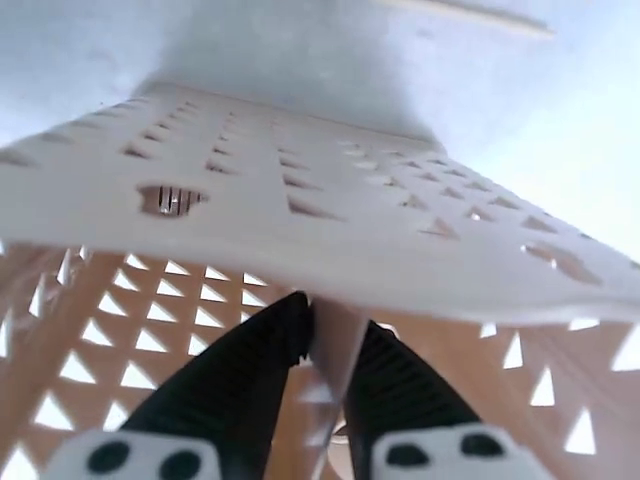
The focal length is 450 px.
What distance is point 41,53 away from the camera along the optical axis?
6.94 inches

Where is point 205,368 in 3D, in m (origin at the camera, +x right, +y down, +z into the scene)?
(-0.027, 0.028, 0.097)

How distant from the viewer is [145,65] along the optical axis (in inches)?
7.28

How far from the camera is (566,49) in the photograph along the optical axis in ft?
0.728

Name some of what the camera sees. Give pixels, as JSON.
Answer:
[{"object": "white perforated basket", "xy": [301, 200]}]

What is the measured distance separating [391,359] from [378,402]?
1.5cm

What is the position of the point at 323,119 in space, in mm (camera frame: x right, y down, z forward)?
(-3, -56, 208)

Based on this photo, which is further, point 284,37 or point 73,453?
point 284,37

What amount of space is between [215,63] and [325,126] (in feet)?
0.173

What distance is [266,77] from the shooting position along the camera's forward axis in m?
0.196

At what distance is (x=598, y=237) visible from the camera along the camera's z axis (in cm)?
26.7

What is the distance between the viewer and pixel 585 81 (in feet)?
0.756

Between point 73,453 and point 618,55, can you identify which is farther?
point 618,55

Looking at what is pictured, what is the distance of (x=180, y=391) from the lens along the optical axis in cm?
9.0

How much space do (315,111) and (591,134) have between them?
15.1 cm

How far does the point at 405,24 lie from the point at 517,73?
0.207ft

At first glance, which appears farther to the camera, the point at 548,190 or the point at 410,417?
the point at 548,190

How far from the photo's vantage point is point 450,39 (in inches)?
8.16
